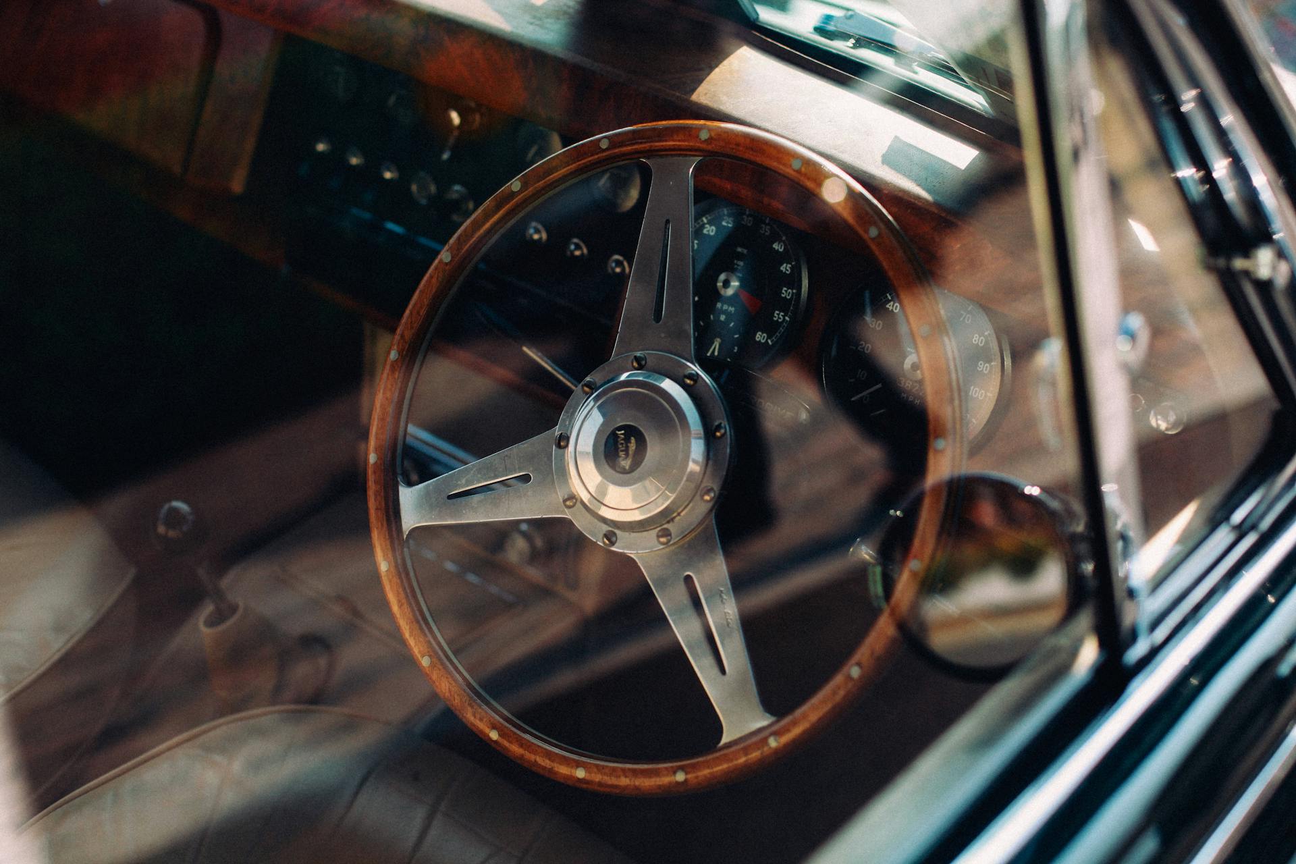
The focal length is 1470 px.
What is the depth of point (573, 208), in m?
1.115
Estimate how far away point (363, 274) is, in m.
1.356
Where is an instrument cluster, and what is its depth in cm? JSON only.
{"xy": [852, 320], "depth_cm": 95.1}
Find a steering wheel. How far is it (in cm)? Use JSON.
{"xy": [643, 453], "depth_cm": 84.4}
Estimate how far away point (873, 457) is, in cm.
94.3
